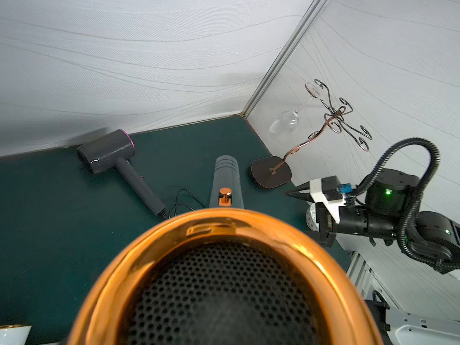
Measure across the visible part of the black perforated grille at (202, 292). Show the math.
True size ≈ 5.0 cm
Edges: (141, 293), (301, 292)
Size in the image = √((301 − 141)² + (293 − 292)²) = 160 px
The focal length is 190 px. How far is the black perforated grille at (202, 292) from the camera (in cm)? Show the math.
Distance from the camera = focal length × true size / size in the image = 190 × 5.0 / 160 = 5.9 cm
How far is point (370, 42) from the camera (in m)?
0.580
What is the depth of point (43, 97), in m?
0.370
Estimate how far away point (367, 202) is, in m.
0.360
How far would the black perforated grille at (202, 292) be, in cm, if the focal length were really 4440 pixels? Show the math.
Distance from the camera = focal length × true size / size in the image = 4440 × 5.0 / 160 = 138.8 cm
